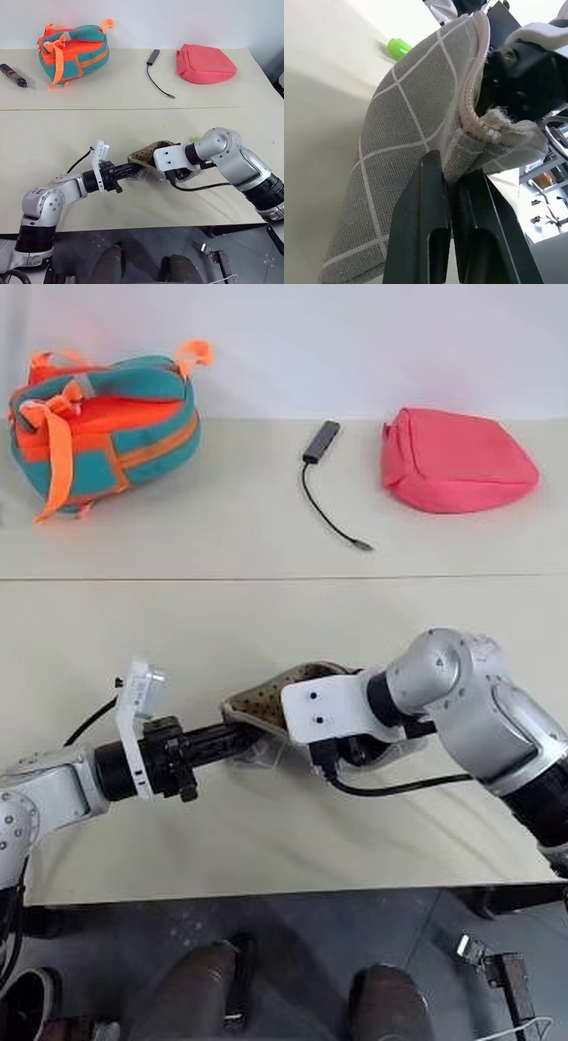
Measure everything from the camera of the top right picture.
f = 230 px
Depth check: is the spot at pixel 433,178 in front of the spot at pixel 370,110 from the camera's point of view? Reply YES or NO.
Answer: YES.
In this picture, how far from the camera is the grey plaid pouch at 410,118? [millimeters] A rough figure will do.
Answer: 127mm.
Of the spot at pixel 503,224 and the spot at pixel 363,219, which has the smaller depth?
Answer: The spot at pixel 503,224.
